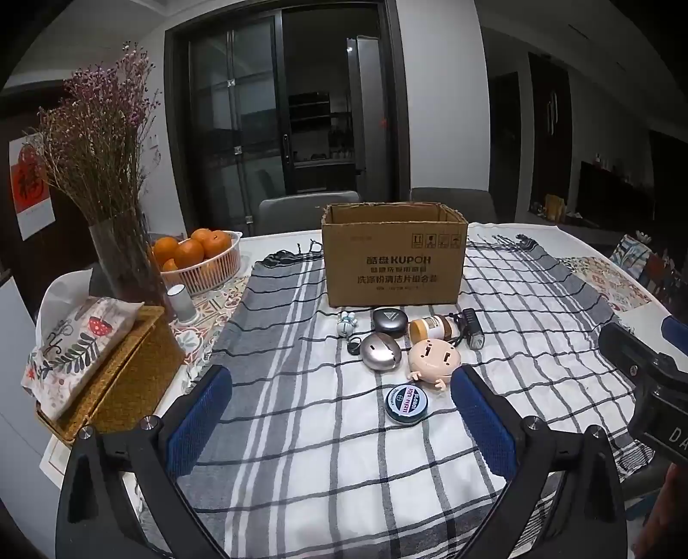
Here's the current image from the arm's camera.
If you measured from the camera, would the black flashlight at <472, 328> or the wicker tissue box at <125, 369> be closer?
wicker tissue box

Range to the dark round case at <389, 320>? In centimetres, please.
38.2

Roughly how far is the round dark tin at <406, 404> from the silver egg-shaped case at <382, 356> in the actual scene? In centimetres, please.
7.5

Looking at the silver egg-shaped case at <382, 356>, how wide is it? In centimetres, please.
5.4

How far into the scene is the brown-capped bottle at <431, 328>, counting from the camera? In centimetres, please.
34.4

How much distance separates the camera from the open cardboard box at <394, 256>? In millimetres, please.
400

